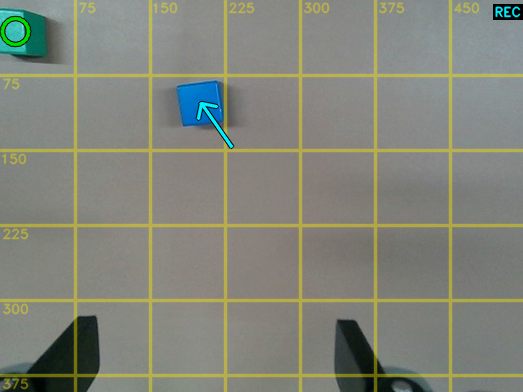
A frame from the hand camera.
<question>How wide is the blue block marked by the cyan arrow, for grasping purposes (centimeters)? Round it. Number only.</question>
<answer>5</answer>
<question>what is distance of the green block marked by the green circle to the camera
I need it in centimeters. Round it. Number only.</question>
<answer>46</answer>
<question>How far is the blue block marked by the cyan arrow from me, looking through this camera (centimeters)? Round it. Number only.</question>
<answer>49</answer>
